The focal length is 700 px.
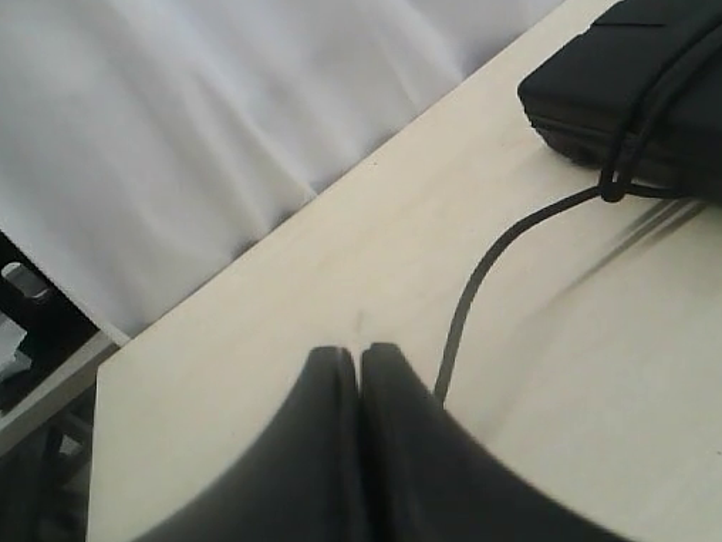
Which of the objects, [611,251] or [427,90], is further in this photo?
[427,90]

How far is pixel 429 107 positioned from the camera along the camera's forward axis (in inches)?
27.81

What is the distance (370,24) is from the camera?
0.659 meters

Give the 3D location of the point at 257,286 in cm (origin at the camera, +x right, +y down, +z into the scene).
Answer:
(-9.4, 1.4, 64.0)

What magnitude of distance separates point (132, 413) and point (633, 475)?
1.437 ft

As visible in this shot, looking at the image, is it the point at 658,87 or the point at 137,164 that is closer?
the point at 658,87

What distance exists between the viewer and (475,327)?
426mm

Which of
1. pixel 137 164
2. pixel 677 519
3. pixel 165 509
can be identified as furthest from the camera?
pixel 137 164

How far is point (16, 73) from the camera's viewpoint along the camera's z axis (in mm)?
566

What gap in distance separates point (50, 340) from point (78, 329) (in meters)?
0.052

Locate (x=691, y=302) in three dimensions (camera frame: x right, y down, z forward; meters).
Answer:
(0.162, 0.015, 0.349)

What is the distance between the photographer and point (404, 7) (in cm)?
66.4

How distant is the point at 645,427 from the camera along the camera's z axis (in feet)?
1.034

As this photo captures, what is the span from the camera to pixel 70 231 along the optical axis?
639 mm

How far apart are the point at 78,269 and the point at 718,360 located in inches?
21.48

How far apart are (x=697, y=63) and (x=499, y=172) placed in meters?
0.186

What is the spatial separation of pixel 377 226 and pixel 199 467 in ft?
0.773

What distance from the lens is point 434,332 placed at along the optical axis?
447 millimetres

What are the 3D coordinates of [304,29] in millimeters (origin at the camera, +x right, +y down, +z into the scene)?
(-52, -225, 642)

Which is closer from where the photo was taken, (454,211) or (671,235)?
(671,235)

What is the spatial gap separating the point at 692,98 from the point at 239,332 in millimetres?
389

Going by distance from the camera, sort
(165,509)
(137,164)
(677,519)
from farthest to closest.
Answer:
1. (137,164)
2. (165,509)
3. (677,519)

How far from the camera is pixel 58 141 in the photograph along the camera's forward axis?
0.600 metres
